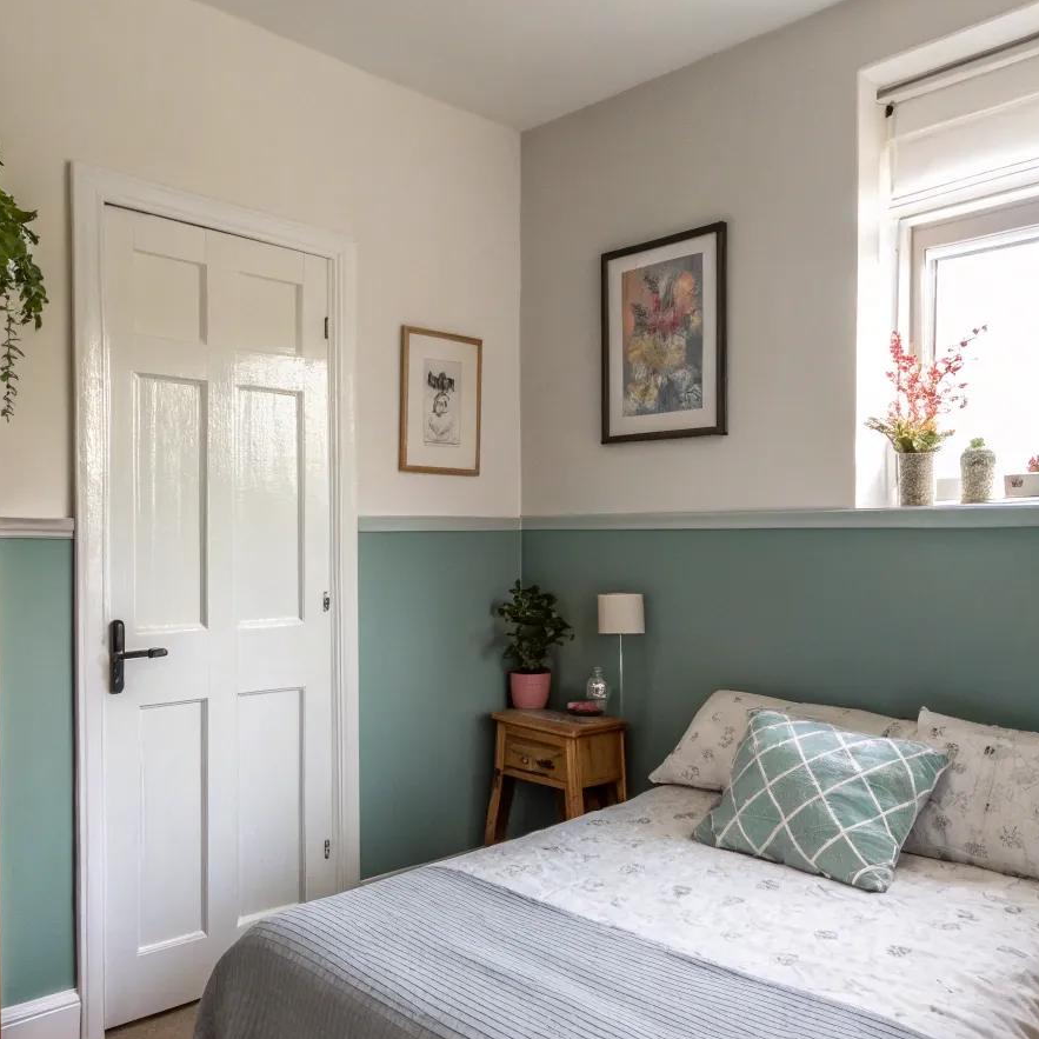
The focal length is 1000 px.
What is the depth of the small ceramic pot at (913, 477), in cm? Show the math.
Edges: (915, 449), (915, 508)
Real size ~ 15.9 cm
Size in the image = 508 - 449 = 59 px
Distance = focal length * real size / size in the image = 1000 * 15.9 / 59 = 269.5 cm
